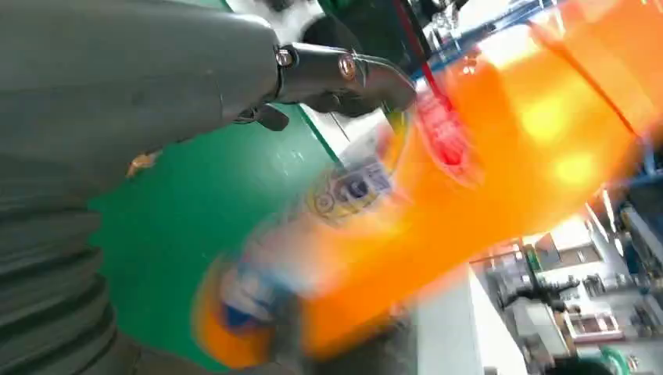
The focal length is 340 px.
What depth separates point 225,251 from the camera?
437 mm

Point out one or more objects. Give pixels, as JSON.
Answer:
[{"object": "blurred bottle", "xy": [485, 180]}]

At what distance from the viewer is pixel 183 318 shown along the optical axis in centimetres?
35.0

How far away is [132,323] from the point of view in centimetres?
30.5

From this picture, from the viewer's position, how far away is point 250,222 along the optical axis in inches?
19.68

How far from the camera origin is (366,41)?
1628mm

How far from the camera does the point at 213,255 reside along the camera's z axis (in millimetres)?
419

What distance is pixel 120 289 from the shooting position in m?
0.310
